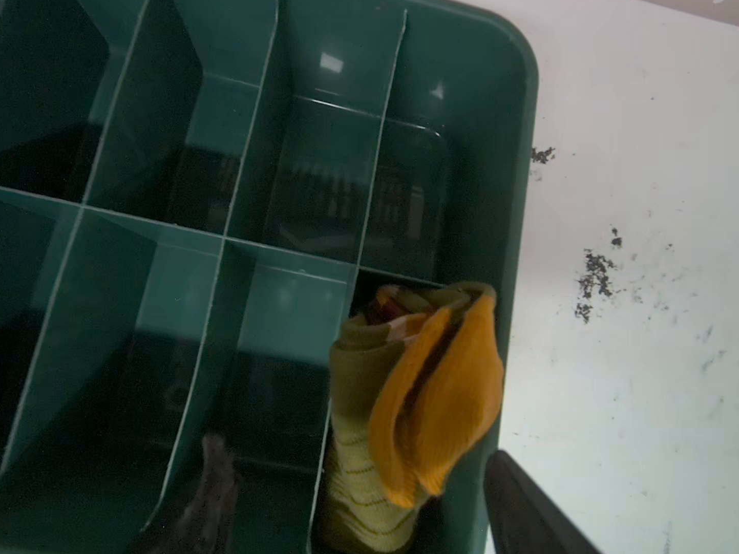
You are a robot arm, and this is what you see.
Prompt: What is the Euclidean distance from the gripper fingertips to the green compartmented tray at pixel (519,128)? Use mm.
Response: About 144 mm.

